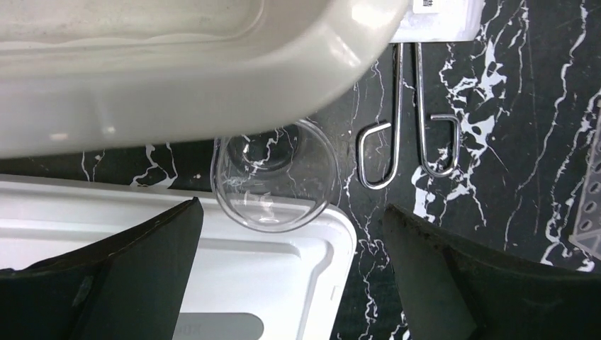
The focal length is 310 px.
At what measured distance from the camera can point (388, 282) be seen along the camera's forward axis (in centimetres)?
26.6

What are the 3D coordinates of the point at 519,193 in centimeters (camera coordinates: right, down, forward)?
(18.6, 1.7, 25.1)

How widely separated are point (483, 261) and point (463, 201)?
0.188 metres

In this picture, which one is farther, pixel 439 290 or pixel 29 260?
pixel 29 260

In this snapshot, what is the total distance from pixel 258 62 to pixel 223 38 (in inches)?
5.39

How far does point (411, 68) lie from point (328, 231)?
0.405 feet

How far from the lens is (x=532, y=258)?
283mm

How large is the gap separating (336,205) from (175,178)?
0.376ft

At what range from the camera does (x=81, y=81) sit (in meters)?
0.044

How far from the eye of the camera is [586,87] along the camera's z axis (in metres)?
0.223

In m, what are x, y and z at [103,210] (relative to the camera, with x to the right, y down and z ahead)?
(-0.119, 0.023, 0.188)

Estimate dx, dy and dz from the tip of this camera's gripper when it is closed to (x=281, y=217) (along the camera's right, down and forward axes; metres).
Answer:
(-0.007, 0.013, 0.064)

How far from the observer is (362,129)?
209 millimetres

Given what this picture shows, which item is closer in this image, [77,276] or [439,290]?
[77,276]

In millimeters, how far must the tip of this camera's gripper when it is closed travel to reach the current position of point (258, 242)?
77

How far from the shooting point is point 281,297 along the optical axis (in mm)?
235

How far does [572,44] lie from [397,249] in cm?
20.7

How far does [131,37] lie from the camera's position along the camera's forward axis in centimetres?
16.1

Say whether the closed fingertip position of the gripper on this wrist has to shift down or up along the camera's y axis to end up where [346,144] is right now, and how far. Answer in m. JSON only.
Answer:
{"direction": "up", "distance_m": 0.037}

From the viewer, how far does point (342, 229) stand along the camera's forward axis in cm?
22.0

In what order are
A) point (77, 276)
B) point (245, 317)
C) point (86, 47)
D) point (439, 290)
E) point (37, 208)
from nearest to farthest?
point (77, 276)
point (439, 290)
point (86, 47)
point (37, 208)
point (245, 317)

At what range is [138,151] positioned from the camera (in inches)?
7.56

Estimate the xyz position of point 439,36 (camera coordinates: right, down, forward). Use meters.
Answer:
(0.088, -0.084, 0.186)

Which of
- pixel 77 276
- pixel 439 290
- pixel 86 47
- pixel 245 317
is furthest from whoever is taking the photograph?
pixel 245 317

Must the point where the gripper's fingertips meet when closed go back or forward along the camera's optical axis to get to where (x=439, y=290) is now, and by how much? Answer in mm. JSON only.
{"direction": "back", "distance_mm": 57}

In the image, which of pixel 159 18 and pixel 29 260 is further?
pixel 29 260
